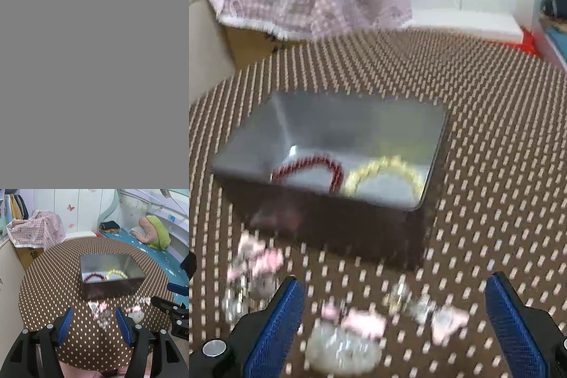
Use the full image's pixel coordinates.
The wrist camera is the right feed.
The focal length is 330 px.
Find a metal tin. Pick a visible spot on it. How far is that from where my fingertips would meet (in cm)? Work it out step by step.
Where the fingertips would meet: at (393, 292), depth ≈ 12.9 cm
Metal tin: at (322, 214), depth ≈ 18.9 cm
Forward = object depth - fingertip depth = 18.9 - 12.9 = 6.0 cm
Right of the fingertips ≈ -4.1 cm
Down from the fingertips ≈ -2.9 cm
Straight-line distance = √(forward² + right² + down²) = √(6.0² + (-4.1)² + (-2.9)²) = 7.8 cm
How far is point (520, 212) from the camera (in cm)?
23.7
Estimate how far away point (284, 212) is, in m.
0.200
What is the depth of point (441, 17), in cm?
137.1
